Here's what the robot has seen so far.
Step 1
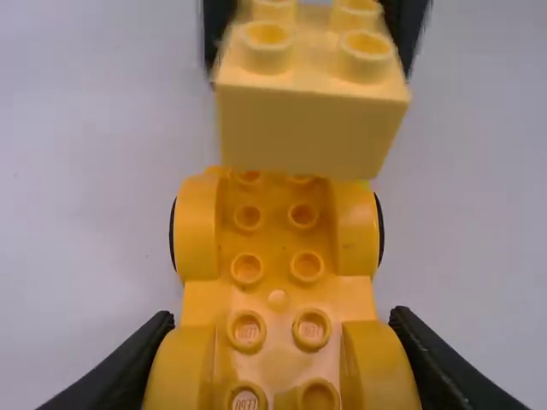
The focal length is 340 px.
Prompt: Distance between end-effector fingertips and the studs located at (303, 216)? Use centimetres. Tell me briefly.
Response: My estimate: 3.3 cm.

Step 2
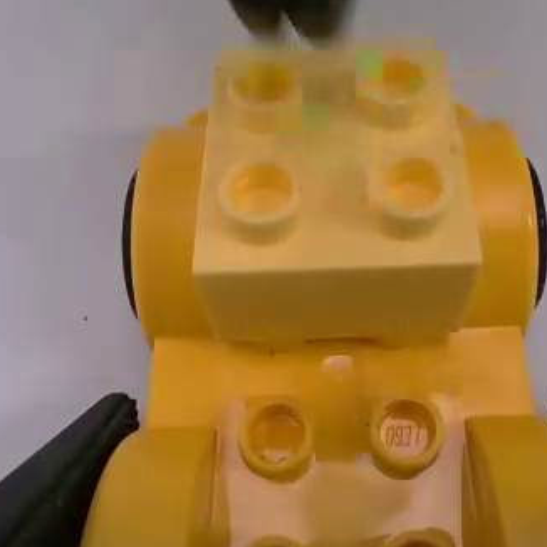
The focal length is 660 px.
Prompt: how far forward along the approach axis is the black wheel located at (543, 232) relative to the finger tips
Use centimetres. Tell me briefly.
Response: Around 1.4 cm to go.

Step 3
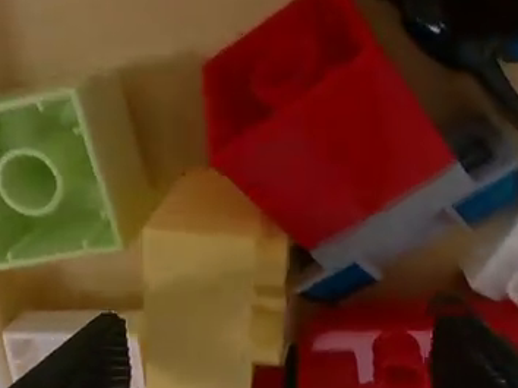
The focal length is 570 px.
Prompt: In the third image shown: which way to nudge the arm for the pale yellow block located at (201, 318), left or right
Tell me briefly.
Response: Left, I think.

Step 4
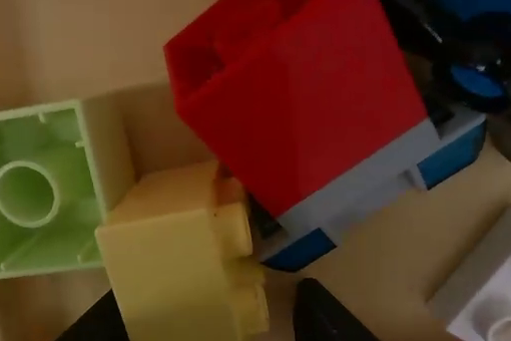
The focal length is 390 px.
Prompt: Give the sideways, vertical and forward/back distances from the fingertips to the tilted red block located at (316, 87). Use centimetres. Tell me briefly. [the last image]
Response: 1.5 cm right, 5.7 cm up and 1.2 cm back, gripper frame.

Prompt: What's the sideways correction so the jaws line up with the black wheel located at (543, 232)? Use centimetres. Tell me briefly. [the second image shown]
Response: Probably 2.9 cm right.

